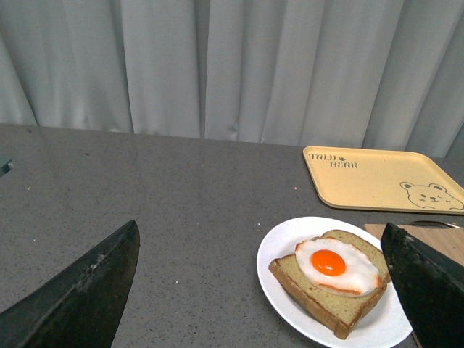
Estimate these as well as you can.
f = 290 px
Can you tell how far the egg slice is from the camera? In cm, please. No need to be exact.
36 centimeters
I'm about to grab the egg slice. How wide is it? In cm, please. No need to be exact.
10 centimeters
